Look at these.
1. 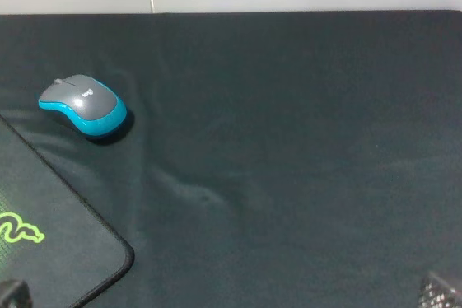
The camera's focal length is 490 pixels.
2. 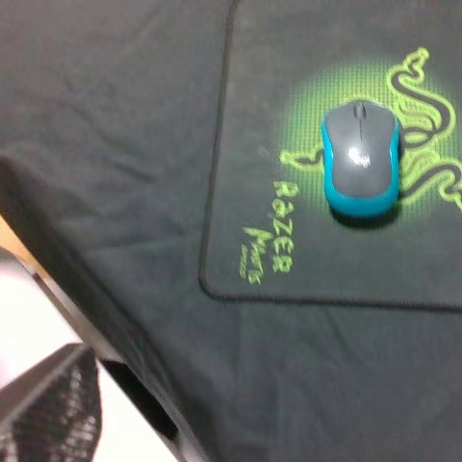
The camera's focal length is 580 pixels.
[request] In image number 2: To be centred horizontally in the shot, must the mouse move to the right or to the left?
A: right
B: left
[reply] B: left
